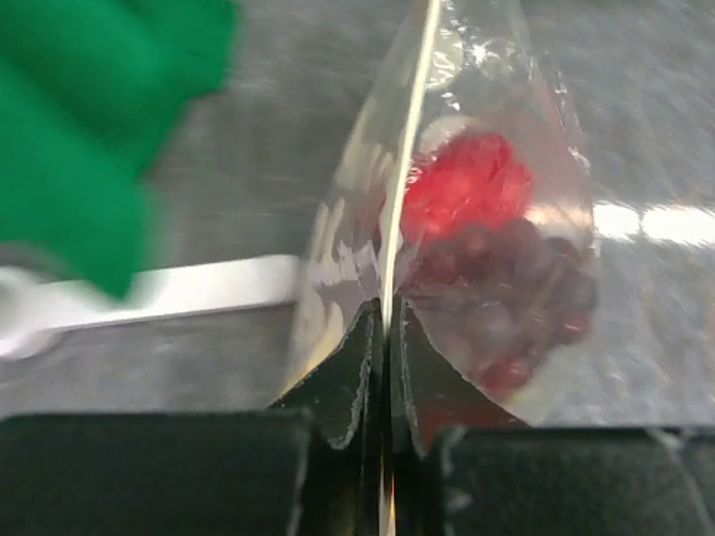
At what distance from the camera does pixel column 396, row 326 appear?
Approximately 13.0 cm.

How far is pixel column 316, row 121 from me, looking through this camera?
Pixel column 316, row 121 sits about 39.0 cm away.

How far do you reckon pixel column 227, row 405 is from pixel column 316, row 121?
Around 19.7 cm, point to point.

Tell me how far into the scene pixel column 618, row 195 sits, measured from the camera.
Pixel column 618, row 195 sits about 37.2 cm away.

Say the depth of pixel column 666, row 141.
About 37.3 cm from the camera.

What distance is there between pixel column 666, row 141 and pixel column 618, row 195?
~5.2 cm

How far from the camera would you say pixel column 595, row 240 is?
Somewhere near 36.9 cm.

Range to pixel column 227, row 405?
Somewhere near 37.5 cm.

